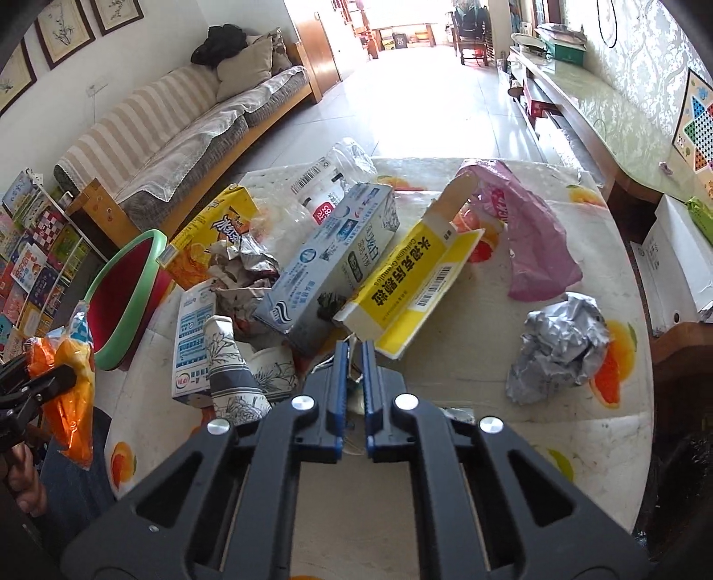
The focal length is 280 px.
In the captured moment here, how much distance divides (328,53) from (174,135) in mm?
1660

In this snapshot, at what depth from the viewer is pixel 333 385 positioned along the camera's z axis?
0.292 ft

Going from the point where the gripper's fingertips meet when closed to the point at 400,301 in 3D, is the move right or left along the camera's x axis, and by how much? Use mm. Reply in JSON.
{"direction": "right", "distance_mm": 30}

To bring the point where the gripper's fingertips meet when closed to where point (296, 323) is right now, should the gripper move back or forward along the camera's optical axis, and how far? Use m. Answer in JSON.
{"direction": "forward", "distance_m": 0.041}

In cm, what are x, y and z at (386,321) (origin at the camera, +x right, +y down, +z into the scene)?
(2.1, 2.7, 17.8)

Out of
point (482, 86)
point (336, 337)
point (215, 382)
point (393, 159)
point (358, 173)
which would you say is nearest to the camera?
point (215, 382)

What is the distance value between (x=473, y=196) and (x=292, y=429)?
0.26m

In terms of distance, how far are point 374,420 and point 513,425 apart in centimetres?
12.7

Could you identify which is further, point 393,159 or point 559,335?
point 393,159

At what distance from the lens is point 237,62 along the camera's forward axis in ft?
4.54

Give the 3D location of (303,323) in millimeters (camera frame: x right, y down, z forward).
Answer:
(-34, 28, 176)

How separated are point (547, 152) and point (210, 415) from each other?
1.16m

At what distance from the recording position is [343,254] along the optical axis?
192 millimetres

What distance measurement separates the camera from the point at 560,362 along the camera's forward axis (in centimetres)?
11.8

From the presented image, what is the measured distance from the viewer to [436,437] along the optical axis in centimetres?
6.1

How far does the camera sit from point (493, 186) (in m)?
0.21

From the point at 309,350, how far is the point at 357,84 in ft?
8.57

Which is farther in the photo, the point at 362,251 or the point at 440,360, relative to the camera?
the point at 362,251

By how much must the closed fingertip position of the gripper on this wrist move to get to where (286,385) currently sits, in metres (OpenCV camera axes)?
(-0.048, 0.037, 0.048)

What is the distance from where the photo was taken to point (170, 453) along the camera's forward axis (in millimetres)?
173

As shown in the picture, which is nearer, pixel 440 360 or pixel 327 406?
pixel 327 406

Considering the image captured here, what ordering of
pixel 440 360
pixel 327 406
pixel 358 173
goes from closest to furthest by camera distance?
pixel 327 406 < pixel 440 360 < pixel 358 173

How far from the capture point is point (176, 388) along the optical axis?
169 mm

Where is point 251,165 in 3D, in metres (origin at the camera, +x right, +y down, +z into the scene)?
(-0.618, -0.683, 1.464)

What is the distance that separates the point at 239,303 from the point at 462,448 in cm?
17.9

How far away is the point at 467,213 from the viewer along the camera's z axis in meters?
0.25

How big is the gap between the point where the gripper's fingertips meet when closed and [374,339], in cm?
4.6
